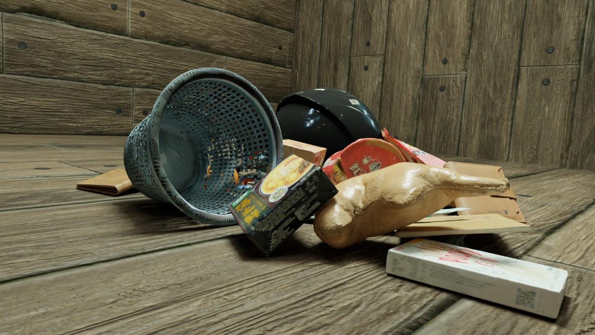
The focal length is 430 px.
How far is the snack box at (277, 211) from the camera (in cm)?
53.6
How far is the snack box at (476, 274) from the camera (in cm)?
43.3
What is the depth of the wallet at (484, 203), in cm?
73.1
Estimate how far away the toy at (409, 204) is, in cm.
51.0
